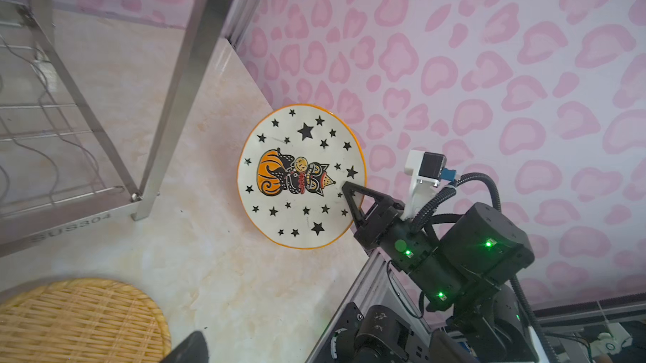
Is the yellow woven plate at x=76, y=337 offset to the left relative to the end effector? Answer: Yes.
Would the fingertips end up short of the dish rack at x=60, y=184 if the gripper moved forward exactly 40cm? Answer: No.
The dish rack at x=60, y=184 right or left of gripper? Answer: Left.
